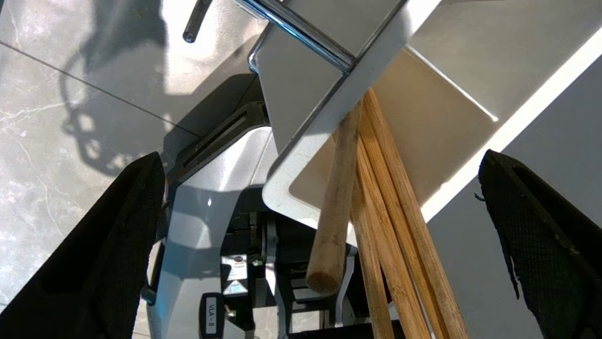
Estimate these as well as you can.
[request] Let me check the distance from the surface at (212,215) to the surface at (188,80). I need it in cm. Use a full sentence.
[reply] In the real scene, the surface at (212,215) and the surface at (188,80) are separated by 29.1 cm, point to point.
[request] Determine whether the surface at (100,177) or the surface at (227,227) is closer to the camera. Use a full sentence.
[reply] Out of the surface at (100,177) and the surface at (227,227), closest to the camera is the surface at (227,227).
[request] Which is nearer to the camera, would you say: the surface at (212,215) or the surface at (9,139)? Use a full sentence.
[reply] Between the surface at (212,215) and the surface at (9,139), the one that comes first in depth is the surface at (212,215).
